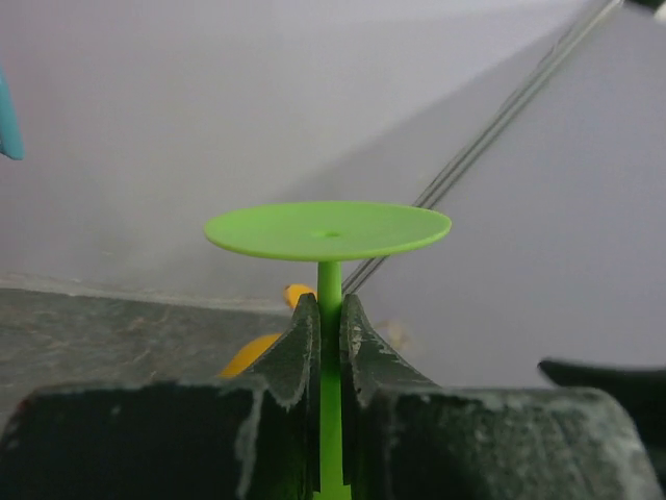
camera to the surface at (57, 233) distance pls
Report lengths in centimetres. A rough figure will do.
56 cm
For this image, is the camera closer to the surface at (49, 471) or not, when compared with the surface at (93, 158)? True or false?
True
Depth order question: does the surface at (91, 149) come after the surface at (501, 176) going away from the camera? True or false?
False
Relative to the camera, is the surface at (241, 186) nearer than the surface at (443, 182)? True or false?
True
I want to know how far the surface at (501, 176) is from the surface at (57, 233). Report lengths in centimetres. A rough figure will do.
81 cm
